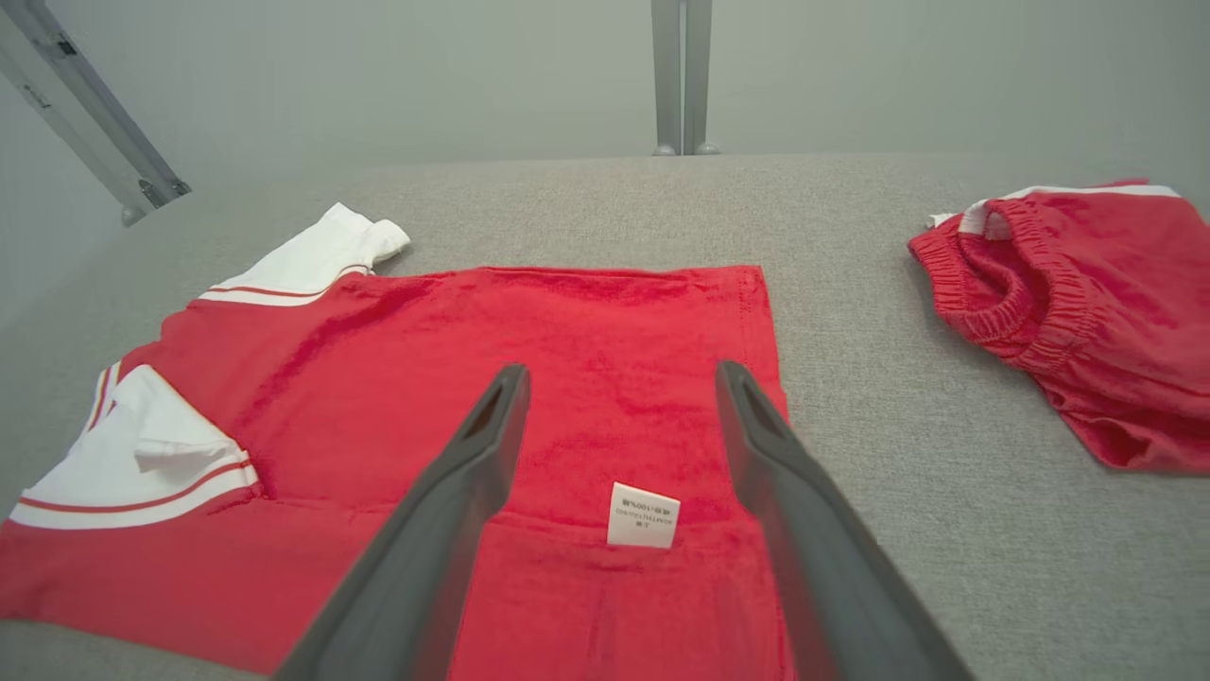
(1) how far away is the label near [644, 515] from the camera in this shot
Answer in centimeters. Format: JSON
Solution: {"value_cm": 17.7}
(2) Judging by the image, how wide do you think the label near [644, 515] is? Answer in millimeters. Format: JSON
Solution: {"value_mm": 25}
